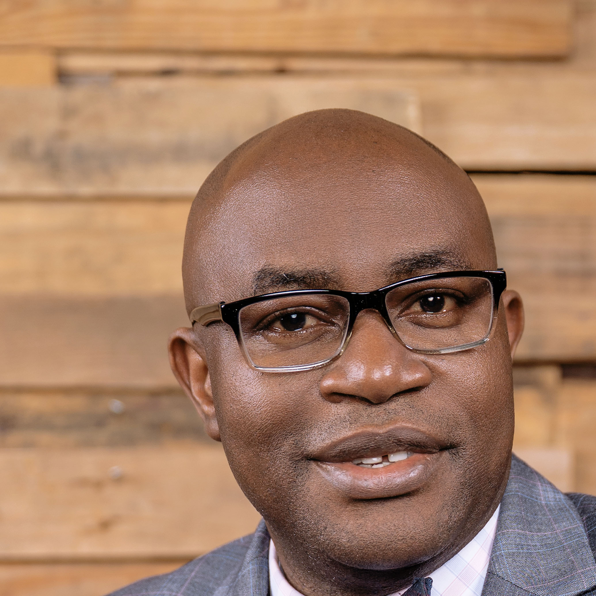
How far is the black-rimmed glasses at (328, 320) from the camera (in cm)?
105.0
